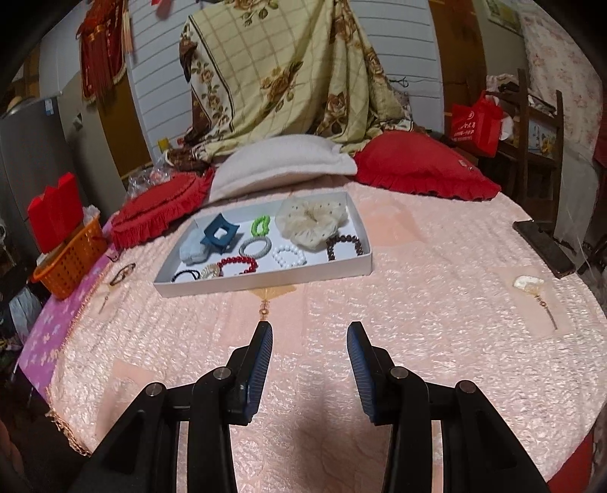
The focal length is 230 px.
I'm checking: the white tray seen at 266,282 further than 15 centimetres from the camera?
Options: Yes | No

Yes

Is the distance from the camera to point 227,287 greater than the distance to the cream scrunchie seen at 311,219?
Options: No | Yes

No

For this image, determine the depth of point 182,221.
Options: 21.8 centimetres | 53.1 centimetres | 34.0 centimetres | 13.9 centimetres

53.1 centimetres

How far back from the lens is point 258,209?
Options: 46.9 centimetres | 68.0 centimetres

46.9 centimetres

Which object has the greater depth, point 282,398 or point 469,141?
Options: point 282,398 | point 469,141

point 469,141

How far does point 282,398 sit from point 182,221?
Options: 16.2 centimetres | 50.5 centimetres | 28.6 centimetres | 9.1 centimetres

50.5 centimetres

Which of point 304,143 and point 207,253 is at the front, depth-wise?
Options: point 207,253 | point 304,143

point 207,253

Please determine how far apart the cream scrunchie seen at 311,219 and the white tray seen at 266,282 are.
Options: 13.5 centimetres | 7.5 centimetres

13.5 centimetres

